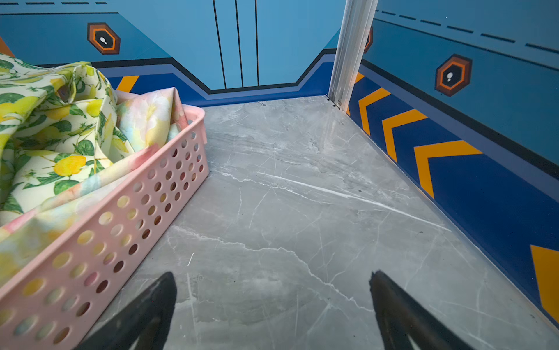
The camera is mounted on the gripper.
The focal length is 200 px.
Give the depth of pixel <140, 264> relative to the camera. 7.3 inches.
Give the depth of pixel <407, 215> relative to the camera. 9.0 inches.
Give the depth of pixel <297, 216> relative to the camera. 8.9 inches.
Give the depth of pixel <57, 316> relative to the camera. 4.9 inches.
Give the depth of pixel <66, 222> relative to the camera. 5.3 inches.
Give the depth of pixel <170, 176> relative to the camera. 7.5 inches.
